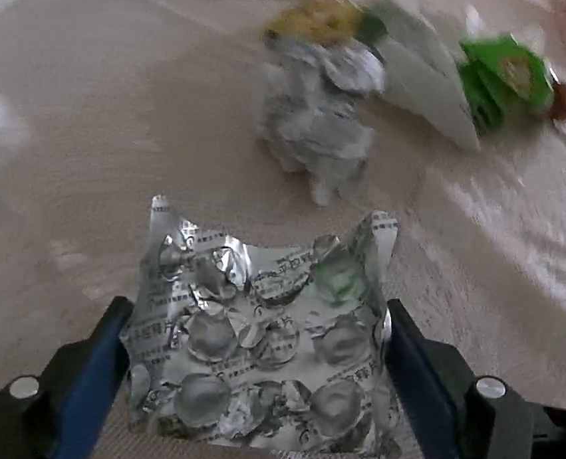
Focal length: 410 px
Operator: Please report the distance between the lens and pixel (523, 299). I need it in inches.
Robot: 7.2
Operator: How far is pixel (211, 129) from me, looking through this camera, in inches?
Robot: 7.6
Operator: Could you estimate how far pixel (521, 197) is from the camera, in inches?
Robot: 8.4
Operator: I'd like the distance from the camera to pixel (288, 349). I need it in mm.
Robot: 97
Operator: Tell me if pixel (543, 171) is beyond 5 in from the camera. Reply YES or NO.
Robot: YES
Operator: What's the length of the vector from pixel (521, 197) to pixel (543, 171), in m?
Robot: 0.040
